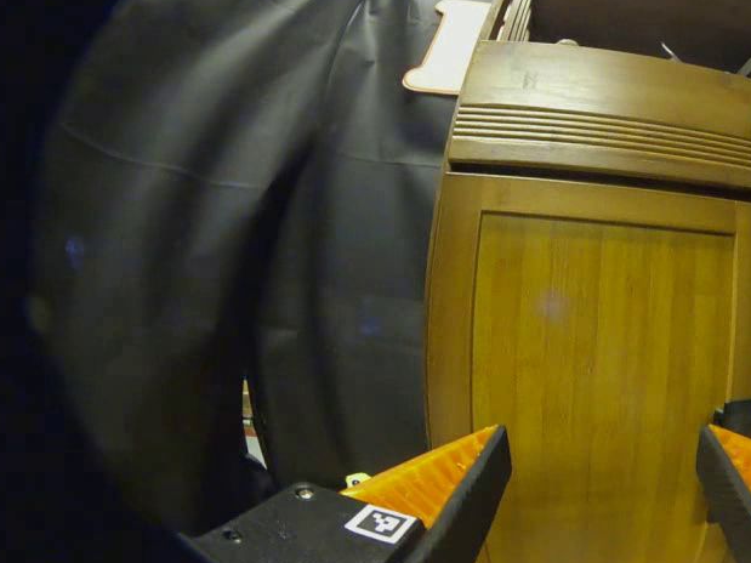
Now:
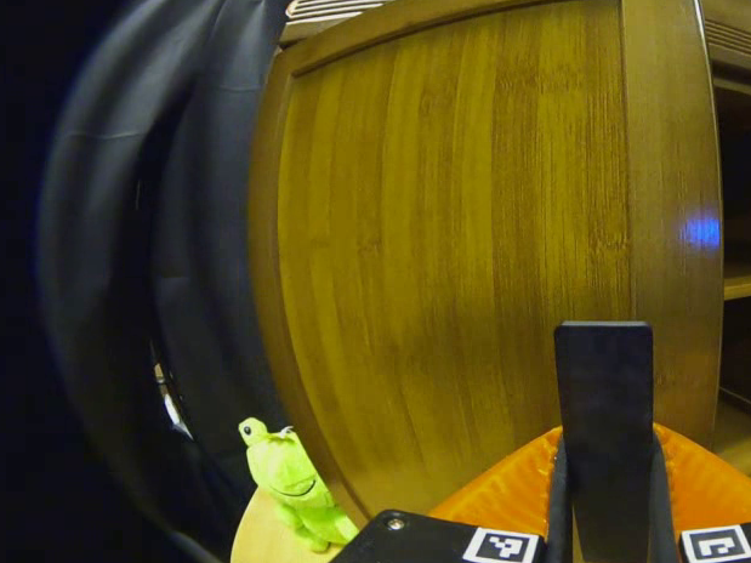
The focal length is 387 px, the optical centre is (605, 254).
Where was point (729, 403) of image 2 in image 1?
out of view
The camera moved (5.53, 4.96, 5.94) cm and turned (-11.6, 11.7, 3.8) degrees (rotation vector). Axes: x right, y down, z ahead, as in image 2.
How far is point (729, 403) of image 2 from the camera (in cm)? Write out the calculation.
Match in image 1: out of view, so can't triangulate
Depth ≈ 58.6 cm
